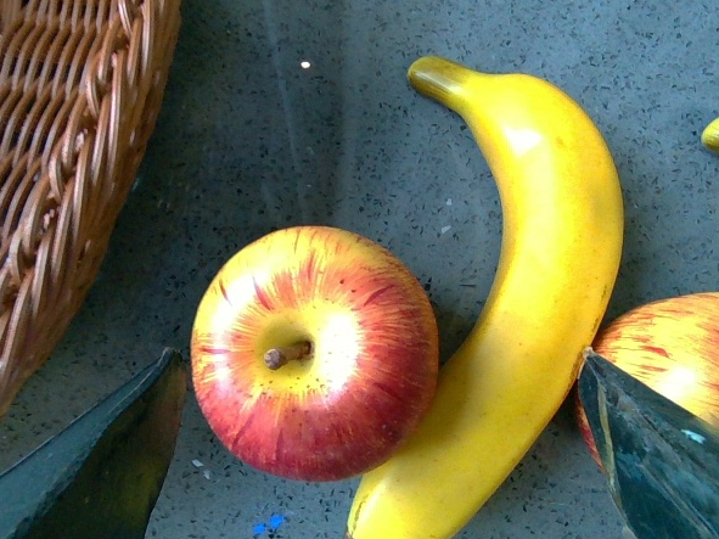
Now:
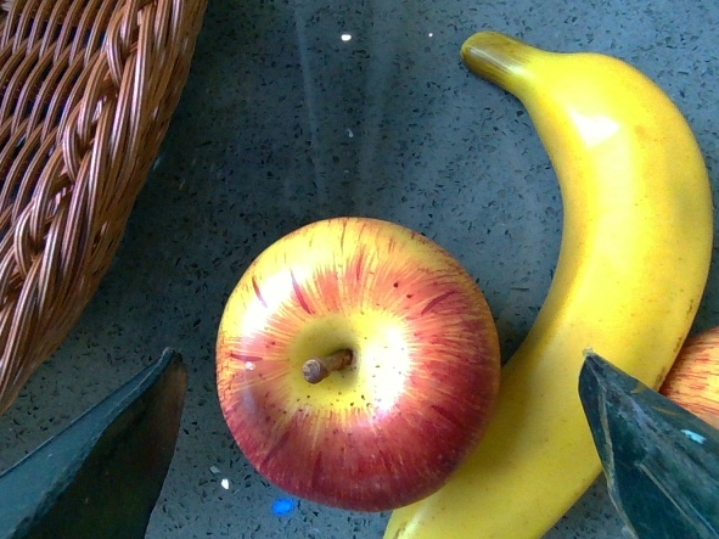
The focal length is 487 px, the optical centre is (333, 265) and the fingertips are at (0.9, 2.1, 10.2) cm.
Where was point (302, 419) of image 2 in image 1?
[265, 400]
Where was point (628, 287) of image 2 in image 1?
[551, 277]
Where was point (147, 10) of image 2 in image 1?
[120, 53]
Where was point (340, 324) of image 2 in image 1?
[296, 318]
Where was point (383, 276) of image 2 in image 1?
[331, 275]
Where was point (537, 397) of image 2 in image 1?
[476, 377]
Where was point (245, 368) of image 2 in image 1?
[215, 360]
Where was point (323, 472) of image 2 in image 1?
[284, 446]
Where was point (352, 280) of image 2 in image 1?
[304, 279]
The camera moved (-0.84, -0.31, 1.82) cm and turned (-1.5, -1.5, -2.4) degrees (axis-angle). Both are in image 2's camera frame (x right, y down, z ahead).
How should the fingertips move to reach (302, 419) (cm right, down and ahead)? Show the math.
Same point in image 1: (265, 400)
Lens distortion: small
Corrected for the turn = (265, 400) rotated by (1.5, 1.5, 2.4) degrees = (273, 383)
Parallax in y = 383 - 419 = -36 px
Pixels from centre = 383 - 265 = 118 px
Depth = (focal length * move down - pixels from centre * move ahead) / parallax = (487 * (-0.31) - 118 * 1.82) / (-36) = (-150.97 - 214.76) / (-36) = -365.73 / (-36) = 10.2 cm
Right of the camera = (x - centre x) * depth / focal length = (302 - 333) * 10.2 / 487 = -0.6 cm
Down from the camera = (y - centre y) * depth / focal length = (419 - 265) * 10.2 / 487 = 3.2 cm
Offset = (right, down, depth) - fingertips = (-0.6, 3.2, 10.2) - (0.9, 2.1, 10.2) = (-1.5, 1.1, 0.0) cm
Is that point where the fingertips would close? maybe
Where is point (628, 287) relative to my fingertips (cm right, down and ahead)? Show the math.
Same point in image 1: (551, 277)
Lens distortion: small
Corrected for the turn = (551, 277) rotated by (1.5, 1.5, 2.4) degrees = (566, 274)
Parallax in x = 566 - 628 = -62 px
Pixels from centre = 566 - 333 = 233 px
Depth = (focal length * move right - pixels from centre * move ahead) / parallax = (487 * (-0.84) - 233 * 1.82) / (-62) = (-409.08 - 424.06) / (-62) = -833.14 / (-62) = 13.4 cm
Right of the camera = (x - centre x) * depth / focal length = (628 - 333) * 13.4 / 487 = 8.1 cm
Down from the camera = (y - centre y) * depth / focal length = (287 - 265) * 13.4 / 487 = 0.6 cm
Offset = (right, down, depth) - fingertips = (8.1, 0.6, 13.4) - (0.9, 2.1, 10.2) = (7.2, -1.5, 3.2) cm
Is that point where the fingertips would close? no
